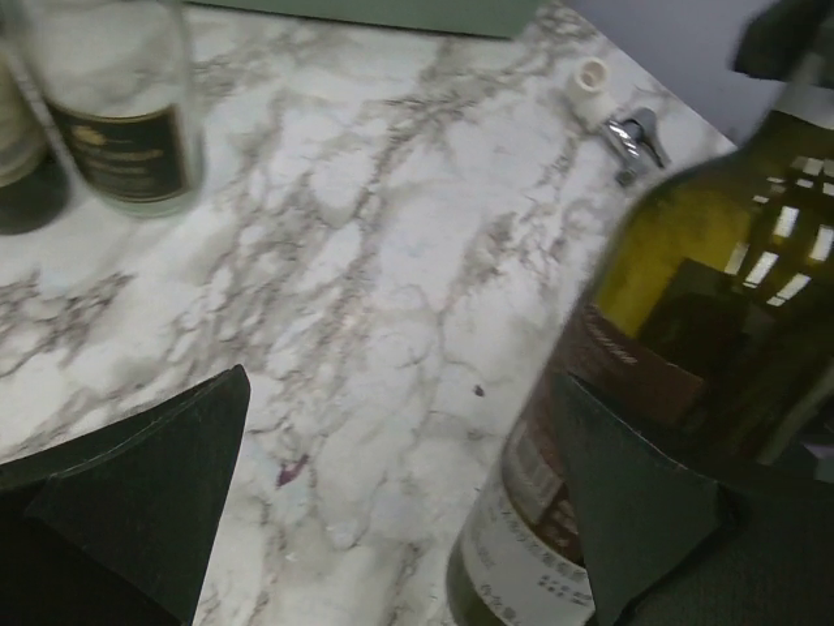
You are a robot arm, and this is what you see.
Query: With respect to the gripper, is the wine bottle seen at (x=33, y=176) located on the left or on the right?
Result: Looks like left.
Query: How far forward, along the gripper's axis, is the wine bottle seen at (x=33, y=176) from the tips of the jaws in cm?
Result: Approx. 17.9 cm.
